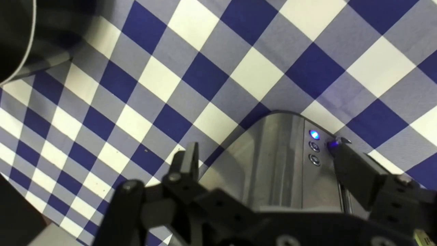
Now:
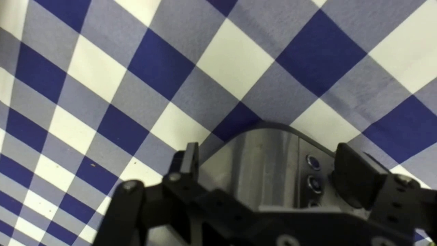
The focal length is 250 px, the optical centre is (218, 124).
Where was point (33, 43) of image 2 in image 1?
[118, 60]
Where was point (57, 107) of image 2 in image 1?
[126, 106]
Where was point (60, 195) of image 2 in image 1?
[115, 176]
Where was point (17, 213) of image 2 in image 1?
[76, 193]
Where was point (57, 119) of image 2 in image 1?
[124, 115]
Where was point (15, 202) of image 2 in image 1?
[76, 183]
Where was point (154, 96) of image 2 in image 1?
[199, 98]
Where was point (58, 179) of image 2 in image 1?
[116, 163]
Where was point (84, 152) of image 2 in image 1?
[140, 140]
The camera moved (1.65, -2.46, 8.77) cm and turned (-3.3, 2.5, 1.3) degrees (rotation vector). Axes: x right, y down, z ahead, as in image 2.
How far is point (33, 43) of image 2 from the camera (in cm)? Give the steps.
Same point in image 1: (118, 60)
Lens distortion: small
Without the rotation = (118, 60) rotated by (3.3, -2.5, -1.3) degrees = (102, 46)
Shift in x = 102 - 33 = 69 px
Pixels from centre = 102 - 218 = -116 px
Depth = (focal length * move right - pixels from centre * move ahead) / shift = (250 * 1.65 - (-116) * 8.77) / 69 = (412.5 - (-1017.32)) / 69 = 1429.82 / 69 = 20.7 cm
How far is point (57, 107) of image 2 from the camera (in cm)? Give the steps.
Same point in image 1: (126, 106)
Lens distortion: small
Without the rotation = (126, 106) rotated by (3.3, -2.5, -1.3) degrees = (112, 93)
Shift in x = 112 - 57 = 55 px
Pixels from centre = 112 - 218 = -106 px
Depth = (focal length * move right - pixels from centre * move ahead) / shift = (250 * 1.65 - (-106) * 8.77) / 55 = (412.5 - (-929.62)) / 55 = 1342.12 / 55 = 24.4 cm
